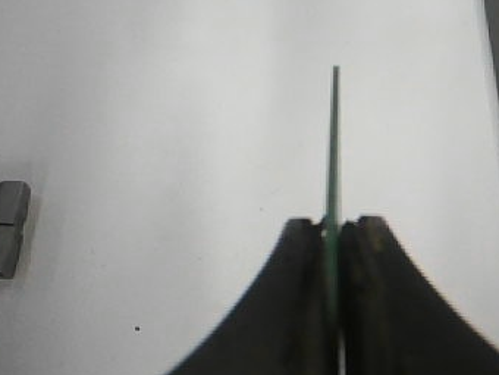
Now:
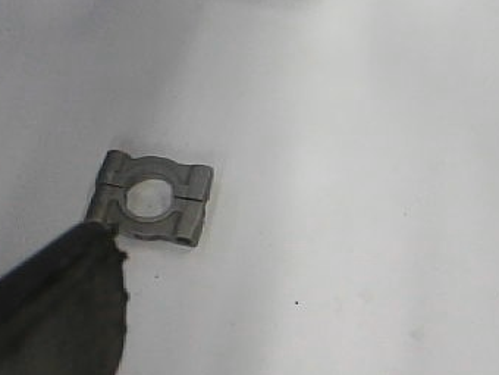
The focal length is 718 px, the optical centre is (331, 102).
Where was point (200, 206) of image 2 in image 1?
[11, 231]
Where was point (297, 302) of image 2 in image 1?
[137, 328]
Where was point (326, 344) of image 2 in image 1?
hidden
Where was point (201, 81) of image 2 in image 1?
[13, 78]
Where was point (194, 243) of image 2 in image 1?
[8, 274]
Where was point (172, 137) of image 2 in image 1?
out of view
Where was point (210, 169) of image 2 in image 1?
[23, 185]
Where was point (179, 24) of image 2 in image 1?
out of view
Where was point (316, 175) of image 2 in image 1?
[155, 176]
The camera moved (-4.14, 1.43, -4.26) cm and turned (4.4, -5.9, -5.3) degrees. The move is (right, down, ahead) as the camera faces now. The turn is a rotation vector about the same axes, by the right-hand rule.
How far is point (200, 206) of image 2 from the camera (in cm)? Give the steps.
Same point in image 1: (11, 231)
Lens distortion: small
With the camera's turn undone = (11, 231) rotated by (-4.4, 5.9, 5.3) degrees = (79, 256)
Shift in x = 79 − 200 = -121 px
Pixels from centre = 79 − 331 = -252 px
Depth = (focal length × move right − pixels from centre × move ahead) ÷ shift = (718 × (-4.14) − (-252) × (-4.26)) ÷ (-121) = (-2972.52 − 1073.52) ÷ (-121) = -4046.04 ÷ (-121) = 33.4 cm
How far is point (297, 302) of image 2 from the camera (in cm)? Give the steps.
Same point in image 1: (137, 328)
Lens distortion: small
With the camera's turn undone = (137, 328) rotated by (-4.4, 5.9, 5.3) degrees = (188, 368)
Shift in x = 188 − 297 = -109 px
Pixels from centre = 188 − 331 = -143 px
Depth = (focal length × move right − pixels from centre × move ahead) ÷ shift = (718 × (-4.14) − (-143) × (-4.26)) ÷ (-109) = (-2972.52 − 609.18) ÷ (-109) = -3581.7 ÷ (-109) = 32.9 cm
